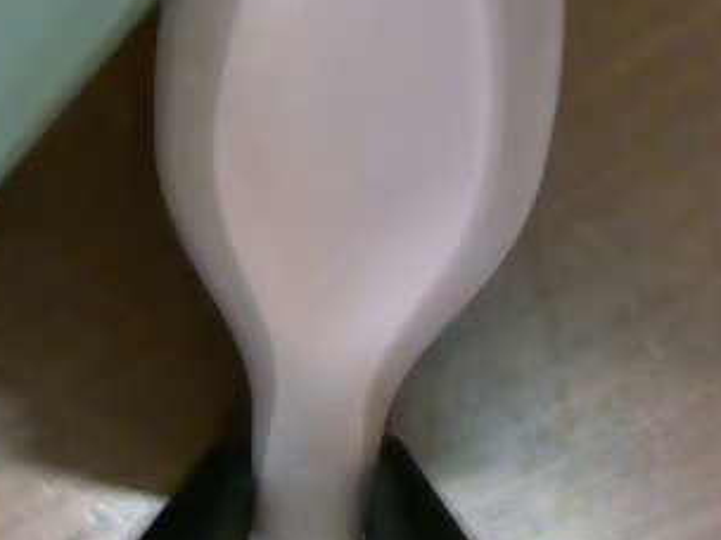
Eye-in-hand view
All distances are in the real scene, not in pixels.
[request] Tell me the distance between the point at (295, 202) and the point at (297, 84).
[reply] approximately 13 mm
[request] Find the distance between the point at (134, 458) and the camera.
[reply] approximately 96 mm
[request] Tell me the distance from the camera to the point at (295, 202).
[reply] approximately 82 mm
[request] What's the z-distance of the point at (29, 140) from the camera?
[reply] approximately 80 mm
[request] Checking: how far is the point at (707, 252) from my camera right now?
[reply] approximately 94 mm
